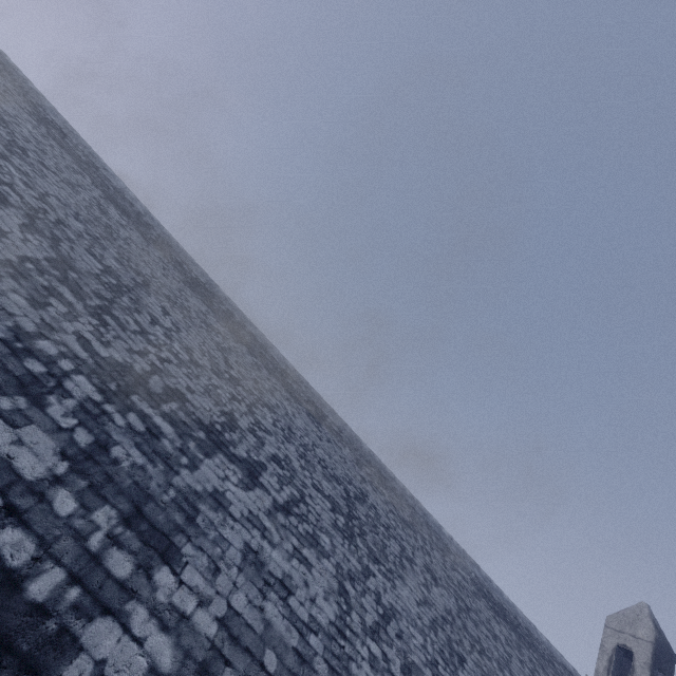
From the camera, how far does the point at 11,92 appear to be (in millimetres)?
9922

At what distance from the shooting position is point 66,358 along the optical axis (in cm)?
493

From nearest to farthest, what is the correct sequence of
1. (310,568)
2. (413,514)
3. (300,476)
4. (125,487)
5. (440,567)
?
(125,487) → (310,568) → (300,476) → (440,567) → (413,514)

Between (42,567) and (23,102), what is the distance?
13287 mm

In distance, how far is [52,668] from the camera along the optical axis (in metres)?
2.76

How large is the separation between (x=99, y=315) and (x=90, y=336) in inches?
28.5

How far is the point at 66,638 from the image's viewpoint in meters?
2.94

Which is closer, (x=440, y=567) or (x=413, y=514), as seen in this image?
(x=440, y=567)

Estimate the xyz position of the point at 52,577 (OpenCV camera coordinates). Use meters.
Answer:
(-2.66, 2.22, 3.14)

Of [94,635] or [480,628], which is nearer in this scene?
[94,635]

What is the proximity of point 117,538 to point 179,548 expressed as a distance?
0.75m

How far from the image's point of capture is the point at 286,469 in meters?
7.15

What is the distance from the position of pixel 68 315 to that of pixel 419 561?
9.51 metres

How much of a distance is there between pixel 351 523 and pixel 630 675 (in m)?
13.3

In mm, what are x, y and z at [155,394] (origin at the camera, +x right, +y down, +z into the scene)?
(-3127, 970, 5801)

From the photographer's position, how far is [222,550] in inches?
182

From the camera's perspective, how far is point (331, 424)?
10.8 metres

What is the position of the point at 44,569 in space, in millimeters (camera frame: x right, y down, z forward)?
(-2724, 2154, 3141)

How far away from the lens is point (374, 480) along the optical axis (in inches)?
404

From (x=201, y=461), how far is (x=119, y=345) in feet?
8.32

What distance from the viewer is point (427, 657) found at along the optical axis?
6238 millimetres

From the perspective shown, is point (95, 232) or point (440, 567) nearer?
point (95, 232)

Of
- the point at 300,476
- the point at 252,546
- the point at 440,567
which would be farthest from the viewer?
the point at 440,567
